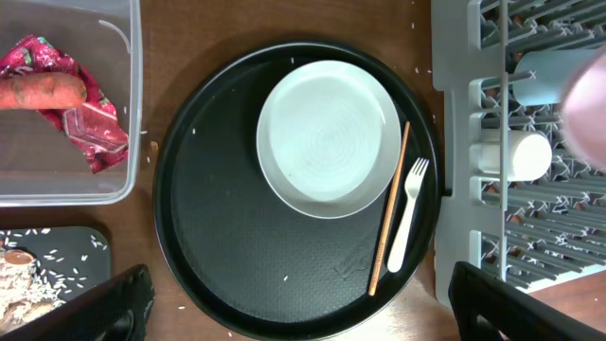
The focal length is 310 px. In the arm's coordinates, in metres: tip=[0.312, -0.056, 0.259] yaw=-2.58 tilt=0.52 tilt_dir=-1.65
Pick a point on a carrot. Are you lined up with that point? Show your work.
Carrot: at (51, 90)
Going straight down, the gripper lands at: (226, 189)
Offset right in the image ≈ -0.152 m
Offset up in the image ≈ 0.093 m
Image right, in the arm's axes = (cos(yaw), sin(yaw)) = (cos(-2.58), sin(-2.58)) = (-0.846, -0.533)
Image up, in the arm's axes = (-sin(yaw), cos(yaw)) = (0.533, -0.846)
Move = offset right × image right + offset up × image up = -0.152 × (-0.846, -0.533) + 0.093 × (0.533, -0.846) = (0.178, 0.002) m
New position = tip + move = (0.312, -0.056) + (0.178, 0.002) = (0.490, -0.054) m
Distance to move = √(0.178² + 0.002²) = 0.178 m
Lined up (within 0.02 m)? 0.178 ≥ 0.02, so no
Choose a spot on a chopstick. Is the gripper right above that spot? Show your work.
Chopstick: at (407, 127)
Going straight down, the gripper lands at: (226, 189)
Offset right in the image ≈ 0.237 m
Offset up in the image ≈ 0.079 m
Image right, in the arm's axes = (cos(yaw), sin(yaw)) = (cos(-2.58), sin(-2.58)) = (-0.846, -0.533)
Image up, in the arm's axes = (-sin(yaw), cos(yaw)) = (0.533, -0.846)
Move = offset right × image right + offset up × image up = 0.237 × (-0.846, -0.533) + 0.079 × (0.533, -0.846) = (-0.158, -0.193) m
New position = tip + move = (0.312, -0.056) + (-0.158, -0.193) = (0.154, -0.249) m
Distance to move = √((-0.158)² + (-0.193)²) = 0.249 m
Lined up (within 0.02 m)? 0.249 ≥ 0.02, so no
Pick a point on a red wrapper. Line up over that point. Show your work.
Red wrapper: at (87, 122)
Going straight down, the gripper lands at: (226, 189)
Offset right in the image ≈ -0.132 m
Offset up in the image ≈ 0.069 m
Image right, in the arm's axes = (cos(yaw), sin(yaw)) = (cos(-2.58), sin(-2.58)) = (-0.846, -0.533)
Image up, in the arm's axes = (-sin(yaw), cos(yaw)) = (0.533, -0.846)
Move = offset right × image right + offset up × image up = -0.132 × (-0.846, -0.533) + 0.069 × (0.533, -0.846) = (0.148, 0.012) m
New position = tip + move = (0.312, -0.056) + (0.148, 0.012) = (0.460, -0.044) m
Distance to move = √(0.148² + 0.012²) = 0.148 m
Lined up already (within 0.02 m)? 0.148 ≥ 0.02, so no
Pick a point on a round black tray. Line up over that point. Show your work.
Round black tray: at (270, 264)
Going straight down, the gripper lands at: (226, 189)
Offset right in the image ≈ 0.052 m
Offset up in the image ≈ -0.093 m
Image right, in the arm's axes = (cos(yaw), sin(yaw)) = (cos(-2.58), sin(-2.58)) = (-0.846, -0.533)
Image up, in the arm's axes = (-sin(yaw), cos(yaw)) = (0.533, -0.846)
Move = offset right × image right + offset up × image up = 0.052 × (-0.846, -0.533) + (-0.093) × (0.533, -0.846) = (-0.094, 0.051) m
New position = tip + move = (0.312, -0.056) + (-0.094, 0.051) = (0.218, -0.005) m
Distance to move = √((-0.094)² + 0.051²) = 0.107 m
Lined up already (within 0.02 m)? 0.107 ≥ 0.02, so no
